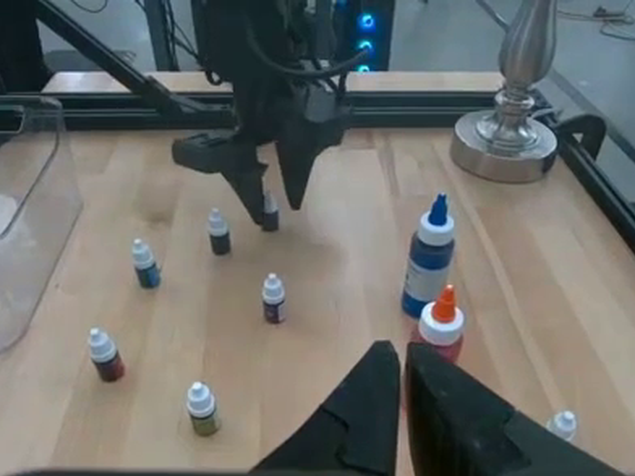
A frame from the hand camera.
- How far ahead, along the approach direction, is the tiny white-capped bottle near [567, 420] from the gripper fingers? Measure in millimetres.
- 198 millimetres
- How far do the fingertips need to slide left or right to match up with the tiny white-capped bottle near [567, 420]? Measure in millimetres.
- 133 millimetres to the right
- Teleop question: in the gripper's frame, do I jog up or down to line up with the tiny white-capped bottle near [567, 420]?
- down
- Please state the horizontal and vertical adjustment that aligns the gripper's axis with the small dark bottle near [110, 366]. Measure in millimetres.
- 190 millimetres to the left / 138 millimetres down
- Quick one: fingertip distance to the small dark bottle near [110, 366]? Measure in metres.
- 0.345 metres
